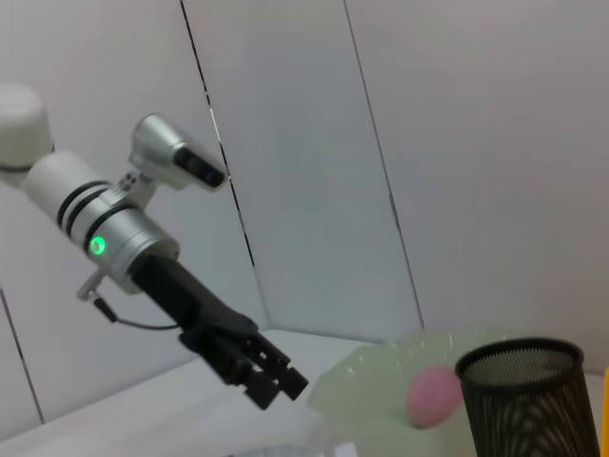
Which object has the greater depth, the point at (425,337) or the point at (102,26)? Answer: The point at (102,26).
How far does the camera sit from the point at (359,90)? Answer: 28.1 inches.
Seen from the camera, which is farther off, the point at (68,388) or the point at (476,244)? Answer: The point at (68,388).
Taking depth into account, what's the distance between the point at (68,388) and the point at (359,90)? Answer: 25.0 inches.
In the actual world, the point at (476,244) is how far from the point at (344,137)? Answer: 9.0 inches.
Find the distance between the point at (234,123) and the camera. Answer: 38.0 inches.
